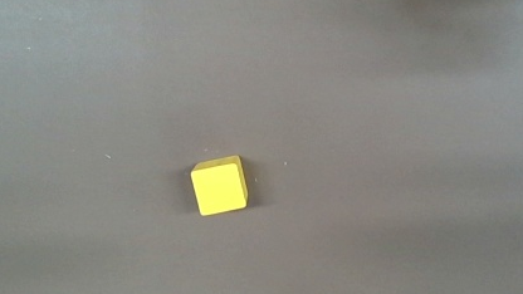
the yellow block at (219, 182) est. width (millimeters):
52
